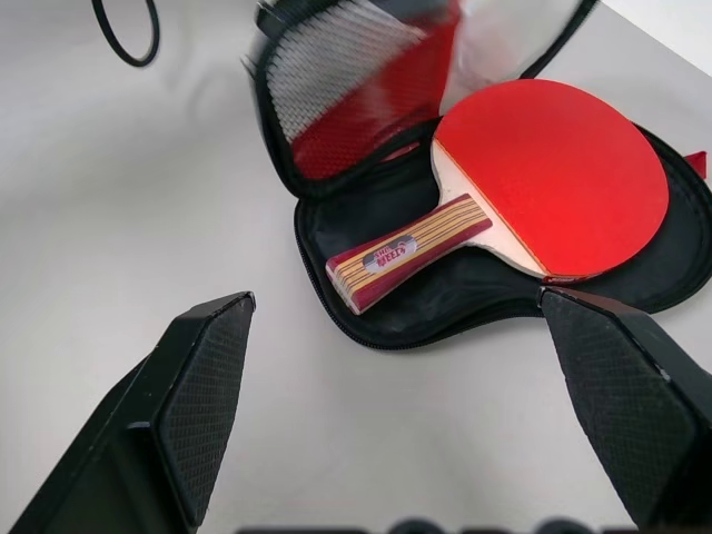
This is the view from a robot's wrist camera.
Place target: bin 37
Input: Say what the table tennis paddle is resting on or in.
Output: The paddle is resting in an open case.
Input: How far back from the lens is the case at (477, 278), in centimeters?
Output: The case at (477, 278) sits about 23.7 cm away.
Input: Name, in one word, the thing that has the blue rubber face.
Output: Red
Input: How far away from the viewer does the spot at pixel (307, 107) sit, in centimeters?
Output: Looks like 20.7 cm.
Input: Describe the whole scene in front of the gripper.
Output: A red table tennis paddle with a striped wooden handle lies in an open black zippered case on a pale, smooth surface. The case's raised flap has a mesh panel, and part of a black loop shows at the top left. Two dark gripper fingers reach in from the lower left and lower right.
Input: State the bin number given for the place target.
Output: The place target is bin 37.
